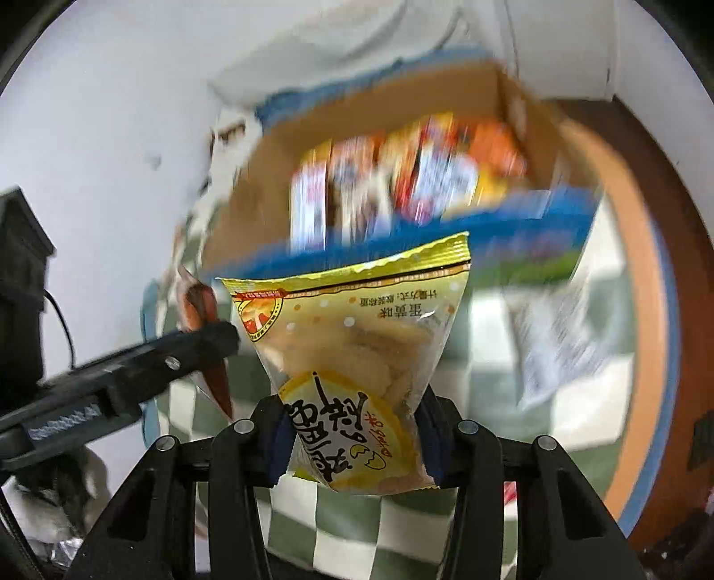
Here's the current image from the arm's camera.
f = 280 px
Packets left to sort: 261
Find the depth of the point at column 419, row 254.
86 mm.
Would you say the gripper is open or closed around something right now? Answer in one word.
Closed
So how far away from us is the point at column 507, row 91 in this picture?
222 mm.
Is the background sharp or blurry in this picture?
Somewhat blurry
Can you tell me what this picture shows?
A black gripper holds a yellow and clear snack bag above a green-and-white checkered cloth, with a cardboard box of colourful packets behind it.
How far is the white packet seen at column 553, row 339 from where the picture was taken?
169 mm.
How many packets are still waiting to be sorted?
There are 261 packets left to sort.
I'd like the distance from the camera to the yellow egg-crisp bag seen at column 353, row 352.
86 mm.
